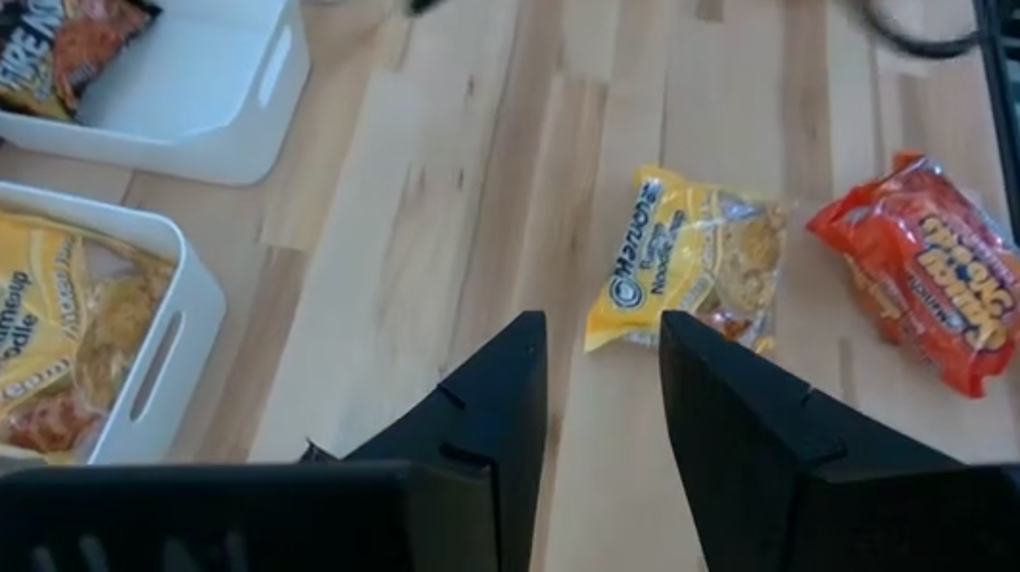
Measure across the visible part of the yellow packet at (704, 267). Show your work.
Actual span: about 9.8 cm
Edges: (617, 258), (777, 275)
Span in pixels = sqrt((777 - 617)^2 + (275 - 258)^2) = 161 px
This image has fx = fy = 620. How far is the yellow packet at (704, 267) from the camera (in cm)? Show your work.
Depth = focal length * actual span / span in pixels = 620 * 9.8 / 161 = 37.7 cm
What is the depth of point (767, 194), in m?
0.46
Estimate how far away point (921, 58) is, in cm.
53.0
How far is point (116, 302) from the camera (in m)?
0.32
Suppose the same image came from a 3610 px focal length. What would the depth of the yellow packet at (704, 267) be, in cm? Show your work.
Depth = focal length * actual span / span in pixels = 3610 * 9.8 / 161 = 219.7 cm
